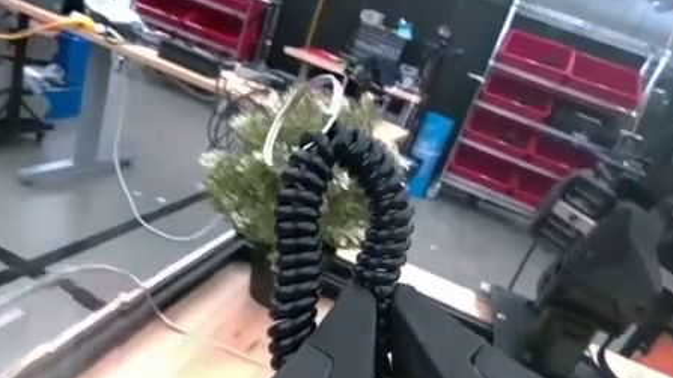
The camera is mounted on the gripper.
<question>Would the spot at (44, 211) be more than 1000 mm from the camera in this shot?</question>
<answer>yes</answer>
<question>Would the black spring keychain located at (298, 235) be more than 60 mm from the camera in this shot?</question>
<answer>yes</answer>
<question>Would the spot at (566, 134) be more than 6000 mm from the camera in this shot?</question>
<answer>no</answer>
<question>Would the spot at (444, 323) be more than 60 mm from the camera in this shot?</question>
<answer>yes</answer>
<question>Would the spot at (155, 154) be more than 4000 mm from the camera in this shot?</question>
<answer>no</answer>
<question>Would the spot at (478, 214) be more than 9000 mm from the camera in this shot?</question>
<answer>no</answer>
